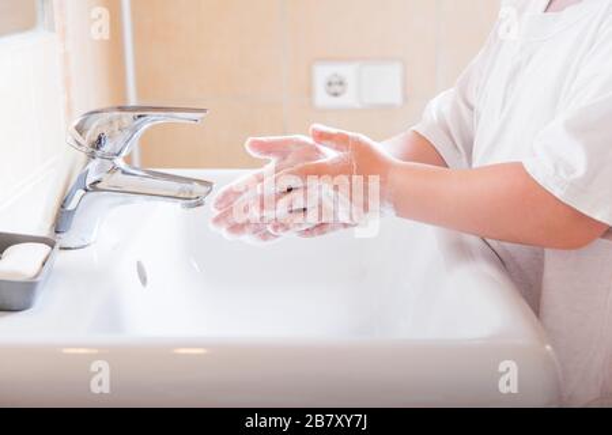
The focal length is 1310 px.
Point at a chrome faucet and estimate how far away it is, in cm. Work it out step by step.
Position in the image: (117, 173)
Opposite edges: (56, 233), (201, 109)
Span in pixels = sqrt((201 - 56)**2 + (233 - 109)**2) = 191 px
Real span ~ 15.0 cm
Distance from the camera = focal length * real span / span in pixels = 1310 * 15.0 / 191 = 102.9 cm
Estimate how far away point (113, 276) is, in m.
0.999
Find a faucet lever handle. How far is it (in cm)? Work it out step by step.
Position in the image: (123, 128)
Opposite edges: (68, 142), (207, 110)
Span in pixels = sqrt((207 - 68)**2 + (142 - 110)**2) = 143 px
Real span ~ 11.1 cm
Distance from the camera = focal length * real span / span in pixels = 1310 * 11.1 / 143 = 101.7 cm
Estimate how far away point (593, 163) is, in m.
0.851
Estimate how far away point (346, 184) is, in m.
0.931
